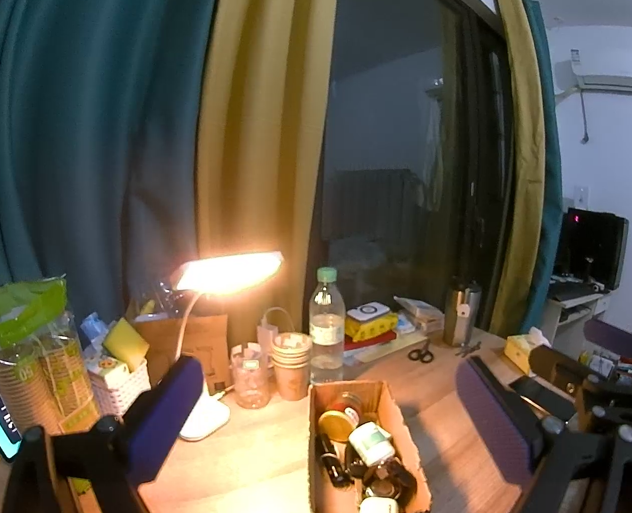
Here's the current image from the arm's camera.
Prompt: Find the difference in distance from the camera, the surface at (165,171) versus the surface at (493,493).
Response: 20.1 cm

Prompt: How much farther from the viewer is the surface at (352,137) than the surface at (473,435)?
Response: 44.6 cm

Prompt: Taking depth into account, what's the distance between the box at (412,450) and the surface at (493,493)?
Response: 15.0 cm

